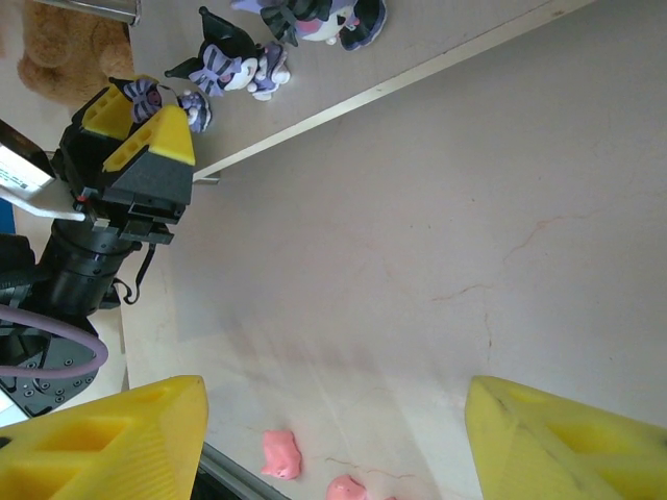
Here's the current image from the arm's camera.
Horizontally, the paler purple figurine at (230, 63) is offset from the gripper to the left.
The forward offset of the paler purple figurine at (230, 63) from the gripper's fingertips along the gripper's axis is 17.3 cm.
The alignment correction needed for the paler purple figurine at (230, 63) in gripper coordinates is 5.8 cm to the left and 6.4 cm up.
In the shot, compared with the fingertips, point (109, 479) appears lower.
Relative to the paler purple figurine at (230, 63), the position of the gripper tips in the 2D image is lower.
